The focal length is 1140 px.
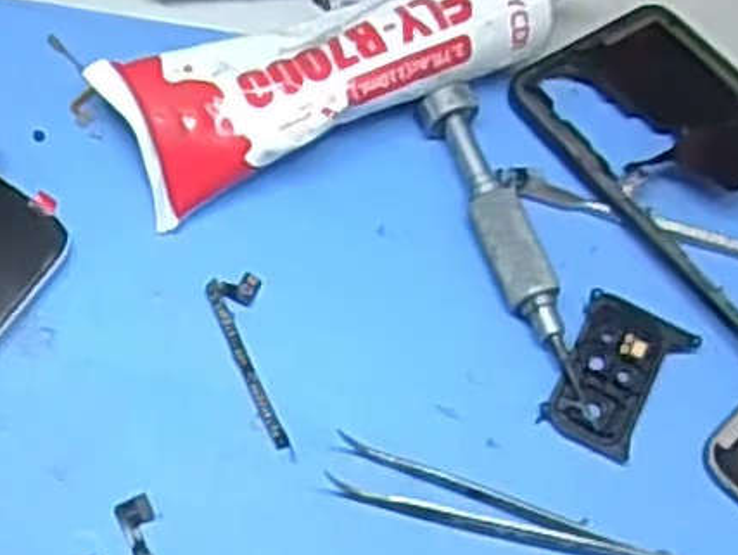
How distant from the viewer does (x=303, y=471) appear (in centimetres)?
31.8

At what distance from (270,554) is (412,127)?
0.476 ft

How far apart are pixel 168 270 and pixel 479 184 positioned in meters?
0.098

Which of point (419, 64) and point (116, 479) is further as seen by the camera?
point (419, 64)

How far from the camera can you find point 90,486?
30.8 cm

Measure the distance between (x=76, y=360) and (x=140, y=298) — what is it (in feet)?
0.087

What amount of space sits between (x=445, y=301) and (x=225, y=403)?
0.075 metres

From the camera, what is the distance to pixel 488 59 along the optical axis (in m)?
0.362

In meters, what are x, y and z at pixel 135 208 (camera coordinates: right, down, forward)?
(-0.072, -0.021, 0.346)

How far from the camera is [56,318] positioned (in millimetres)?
327

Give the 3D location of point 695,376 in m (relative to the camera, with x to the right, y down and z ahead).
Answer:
(0.095, 0.029, 0.345)

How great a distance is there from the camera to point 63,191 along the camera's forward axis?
34.5 centimetres

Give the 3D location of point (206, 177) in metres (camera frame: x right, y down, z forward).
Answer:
(-0.049, -0.030, 0.338)

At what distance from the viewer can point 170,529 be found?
0.306 meters

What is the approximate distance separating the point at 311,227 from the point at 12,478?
0.117m

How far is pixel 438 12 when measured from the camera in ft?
1.158

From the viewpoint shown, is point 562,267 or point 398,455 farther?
point 562,267

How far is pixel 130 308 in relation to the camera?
1.086 feet

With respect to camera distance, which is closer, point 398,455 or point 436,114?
point 398,455

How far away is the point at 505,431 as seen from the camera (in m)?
0.332

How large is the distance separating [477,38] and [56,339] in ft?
0.515
